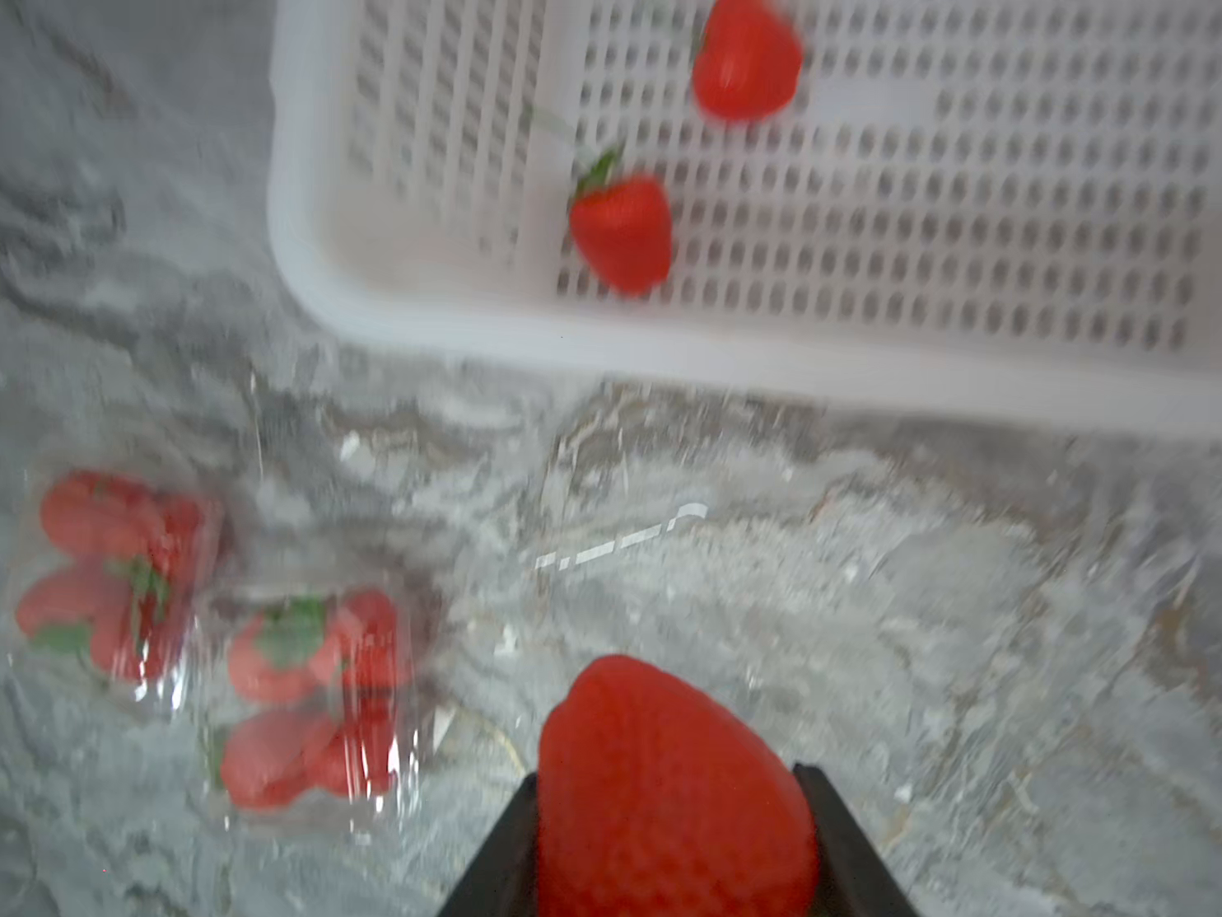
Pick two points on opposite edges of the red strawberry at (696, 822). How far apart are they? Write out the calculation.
Real size ≈ 3.7 cm
Edge pixels: (538, 822), (813, 822)
Size in pixels = 813 - 538 = 275 px
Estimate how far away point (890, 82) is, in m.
0.241
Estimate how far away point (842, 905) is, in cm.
6.8
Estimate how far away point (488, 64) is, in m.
0.222
